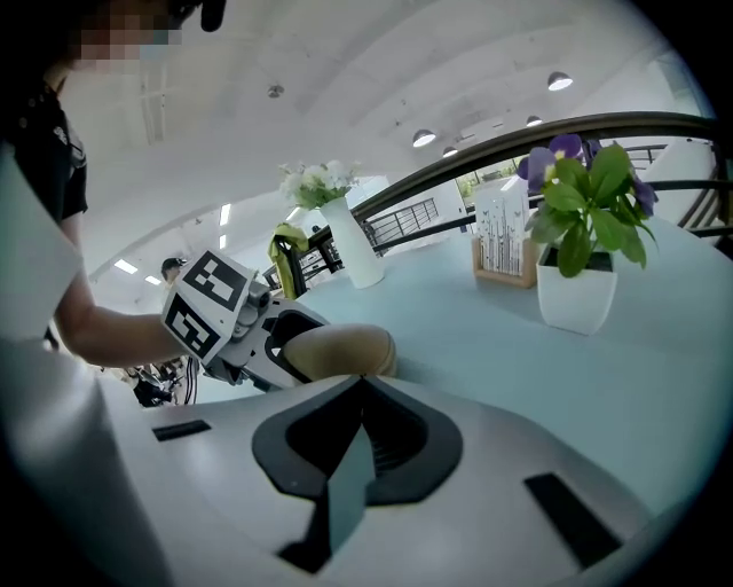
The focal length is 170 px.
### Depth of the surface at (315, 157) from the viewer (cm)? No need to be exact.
292cm.

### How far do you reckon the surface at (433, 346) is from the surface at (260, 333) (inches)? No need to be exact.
8in.

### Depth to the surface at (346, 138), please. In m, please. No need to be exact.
3.20m.

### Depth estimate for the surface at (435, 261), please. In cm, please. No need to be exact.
41cm.

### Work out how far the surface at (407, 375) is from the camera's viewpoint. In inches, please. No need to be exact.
7in.

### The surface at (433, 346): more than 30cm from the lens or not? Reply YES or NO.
NO.

